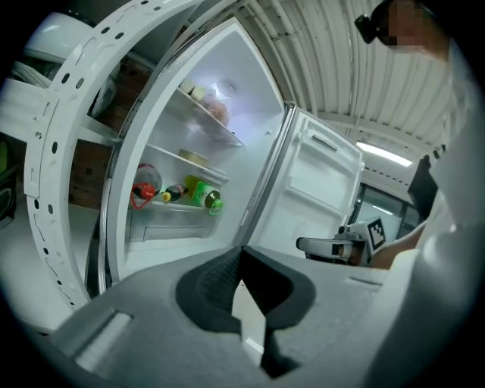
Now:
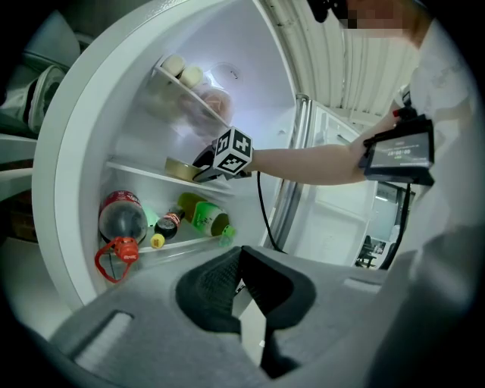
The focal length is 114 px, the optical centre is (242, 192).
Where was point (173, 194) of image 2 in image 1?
[181, 175]
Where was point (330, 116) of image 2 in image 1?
[311, 120]
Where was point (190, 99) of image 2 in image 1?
[198, 107]
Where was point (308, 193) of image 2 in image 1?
[281, 181]
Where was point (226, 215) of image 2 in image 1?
[217, 192]
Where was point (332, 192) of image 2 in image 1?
[305, 183]
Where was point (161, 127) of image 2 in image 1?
[177, 124]
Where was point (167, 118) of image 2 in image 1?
[182, 118]
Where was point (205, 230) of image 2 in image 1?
[201, 202]
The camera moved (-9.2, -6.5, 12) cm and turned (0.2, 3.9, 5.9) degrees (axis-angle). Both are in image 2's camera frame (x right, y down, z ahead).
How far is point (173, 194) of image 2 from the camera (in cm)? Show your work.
Same point in image 1: (181, 175)
Lens distortion: too large to triangulate
Depth ≈ 46.1 cm
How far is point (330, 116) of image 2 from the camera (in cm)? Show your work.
Same point in image 1: (311, 120)
Lens distortion: too large to triangulate
Depth ≈ 33.5 cm
